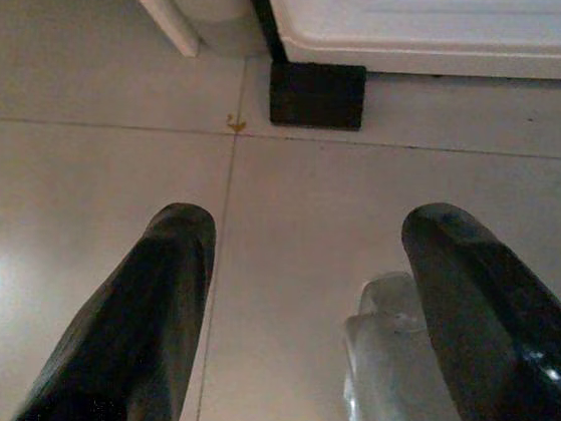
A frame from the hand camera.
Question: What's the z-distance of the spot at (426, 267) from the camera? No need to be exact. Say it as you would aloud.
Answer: ninety millimetres

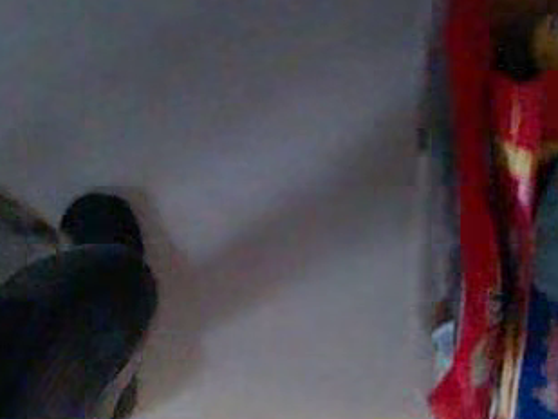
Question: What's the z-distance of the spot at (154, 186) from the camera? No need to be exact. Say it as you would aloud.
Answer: five hundred ninety-three millimetres

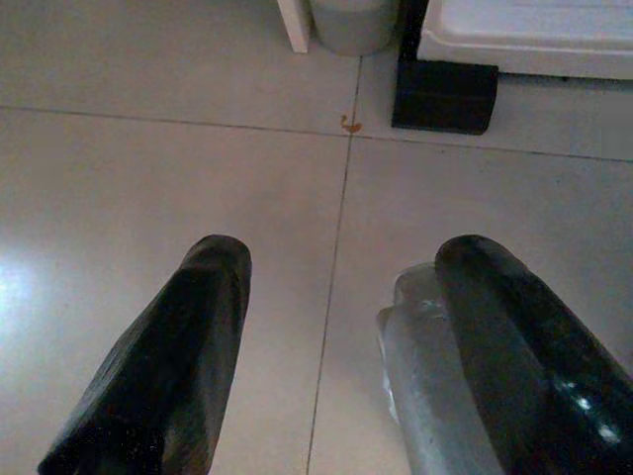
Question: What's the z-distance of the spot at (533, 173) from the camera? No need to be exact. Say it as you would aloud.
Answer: four hundred seventy millimetres

